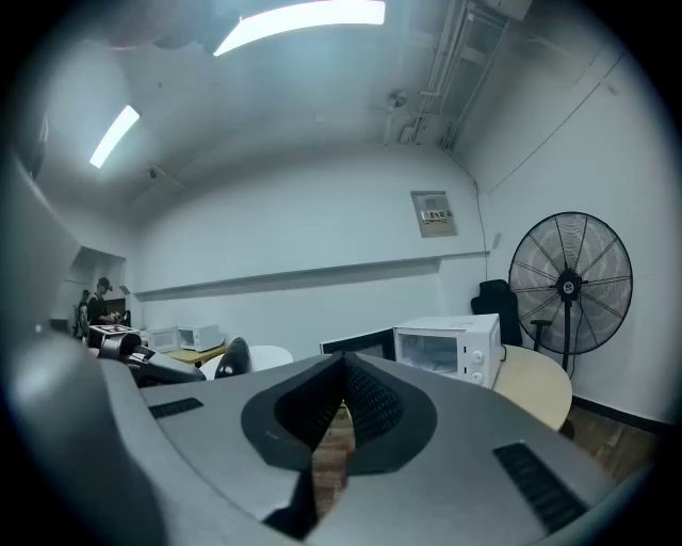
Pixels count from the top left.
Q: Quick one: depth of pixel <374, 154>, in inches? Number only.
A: 67
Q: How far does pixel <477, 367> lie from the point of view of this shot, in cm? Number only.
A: 39
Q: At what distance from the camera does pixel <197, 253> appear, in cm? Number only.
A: 156
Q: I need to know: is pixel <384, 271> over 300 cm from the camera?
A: no
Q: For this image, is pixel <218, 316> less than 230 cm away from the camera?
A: yes
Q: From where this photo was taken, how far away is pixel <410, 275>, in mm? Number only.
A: 1598
